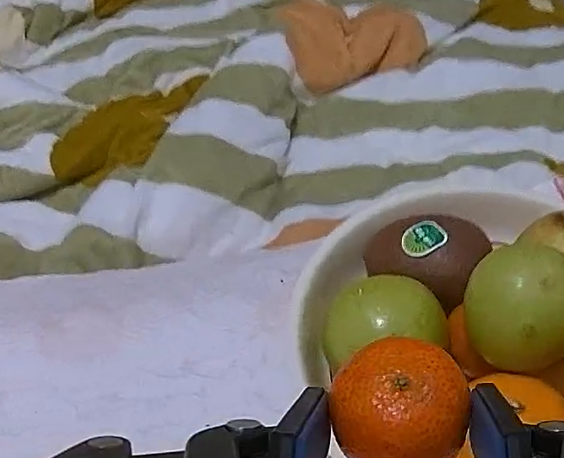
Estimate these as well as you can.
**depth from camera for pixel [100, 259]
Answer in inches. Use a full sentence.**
In this image, the depth of pixel [100, 259] is roughly 22 inches.

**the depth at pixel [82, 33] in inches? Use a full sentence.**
In this image, the depth of pixel [82, 33] is roughly 37 inches.

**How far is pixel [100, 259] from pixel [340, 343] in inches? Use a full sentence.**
A straight line from pixel [100, 259] to pixel [340, 343] would be 14 inches long.

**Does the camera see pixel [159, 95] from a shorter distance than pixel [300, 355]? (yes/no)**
no

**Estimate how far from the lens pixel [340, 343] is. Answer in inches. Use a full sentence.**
Relative to the camera, pixel [340, 343] sits at a depth of 10 inches.

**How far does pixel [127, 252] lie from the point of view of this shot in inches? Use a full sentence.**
Pixel [127, 252] sits 22 inches from the camera.

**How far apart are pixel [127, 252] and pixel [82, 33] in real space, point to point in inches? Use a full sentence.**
distance from pixel [127, 252] to pixel [82, 33] is roughly 21 inches

